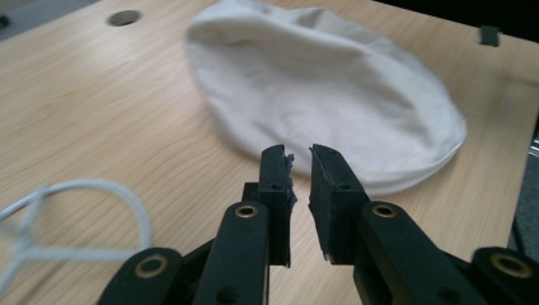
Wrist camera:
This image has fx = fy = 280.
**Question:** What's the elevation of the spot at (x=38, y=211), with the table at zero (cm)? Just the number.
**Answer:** 0.0

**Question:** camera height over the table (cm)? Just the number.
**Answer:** 19.3

